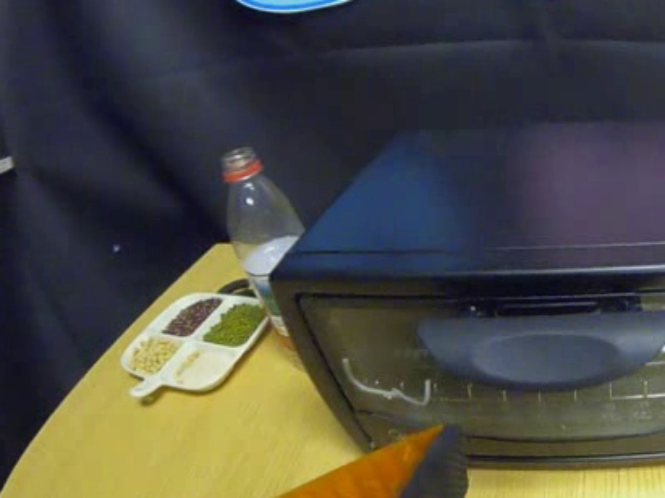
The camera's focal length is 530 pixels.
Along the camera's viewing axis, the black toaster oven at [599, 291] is 199 millimetres out.
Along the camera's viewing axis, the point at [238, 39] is 642 millimetres out.
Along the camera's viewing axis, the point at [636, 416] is 239 millimetres out.
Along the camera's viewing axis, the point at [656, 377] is 218 millimetres out.
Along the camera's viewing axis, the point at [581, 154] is 306 millimetres out.
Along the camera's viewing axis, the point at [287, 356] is 490 millimetres out.
